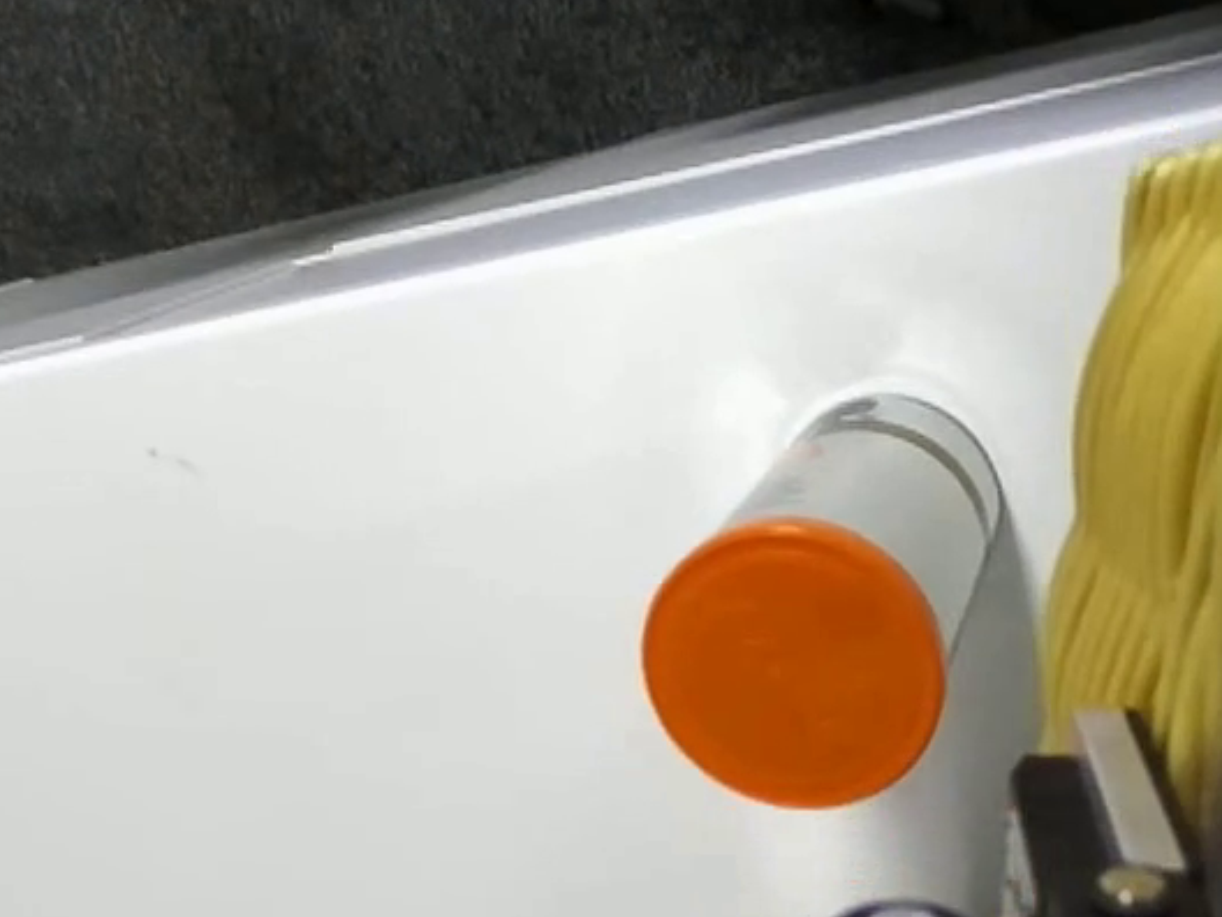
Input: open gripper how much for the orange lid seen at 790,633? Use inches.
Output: 3 inches
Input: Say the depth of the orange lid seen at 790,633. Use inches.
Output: 15 inches
